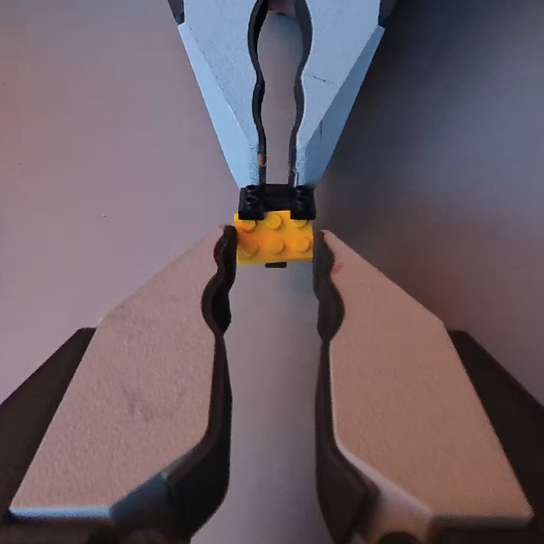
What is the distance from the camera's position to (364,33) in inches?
5.91

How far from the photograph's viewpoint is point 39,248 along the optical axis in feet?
0.673

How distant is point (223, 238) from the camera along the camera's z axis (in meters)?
0.125

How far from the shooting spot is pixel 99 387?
82 millimetres

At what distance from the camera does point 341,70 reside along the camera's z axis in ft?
0.499

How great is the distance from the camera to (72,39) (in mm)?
260

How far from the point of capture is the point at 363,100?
0.226 metres

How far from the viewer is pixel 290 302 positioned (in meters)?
0.186
